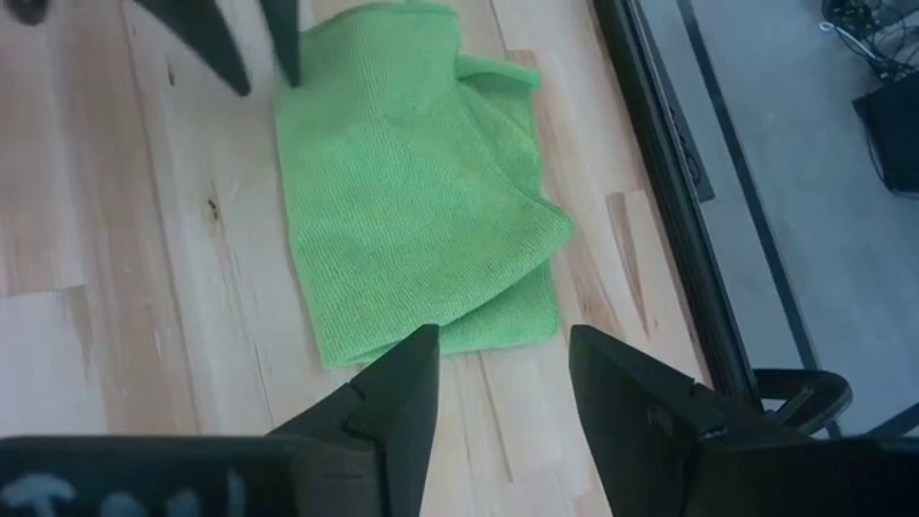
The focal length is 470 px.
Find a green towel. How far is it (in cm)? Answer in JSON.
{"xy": [428, 231], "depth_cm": 26.5}
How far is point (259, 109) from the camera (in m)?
0.258
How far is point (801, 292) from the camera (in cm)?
167.3
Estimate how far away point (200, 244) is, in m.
0.233
